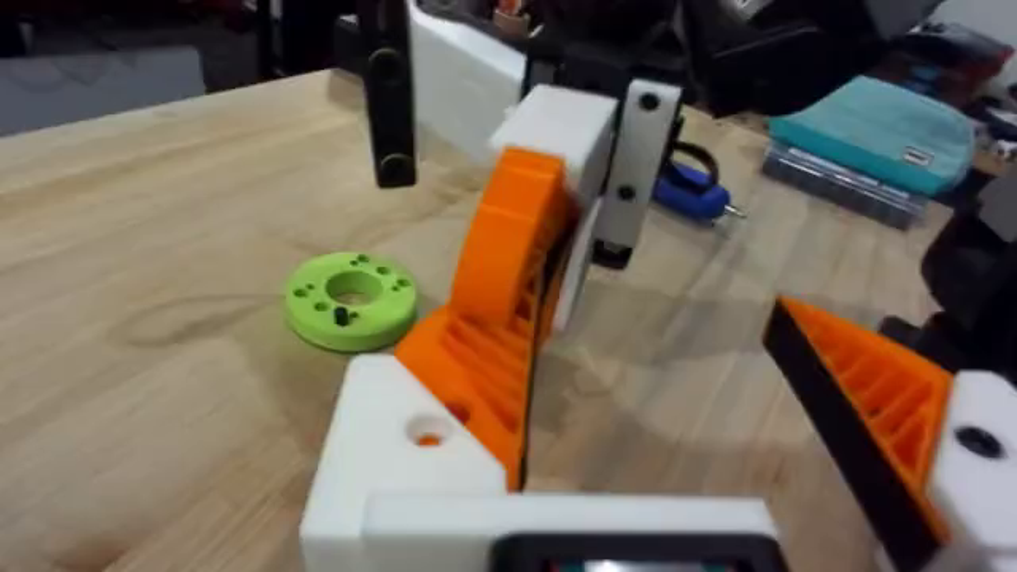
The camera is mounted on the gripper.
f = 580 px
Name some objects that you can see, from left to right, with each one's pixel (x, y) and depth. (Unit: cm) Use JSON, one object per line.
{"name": "green plastic ring", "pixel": [342, 302], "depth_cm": 40.9}
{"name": "blue screwdriver", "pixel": [685, 191], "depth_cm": 60.4}

